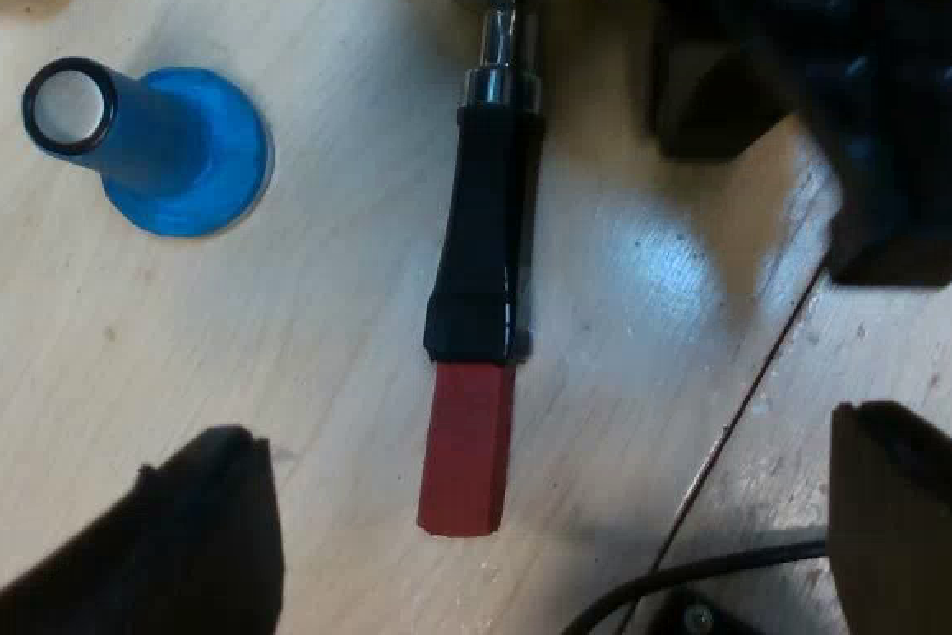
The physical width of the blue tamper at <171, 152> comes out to 46 mm.
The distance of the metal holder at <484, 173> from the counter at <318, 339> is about 74 mm.
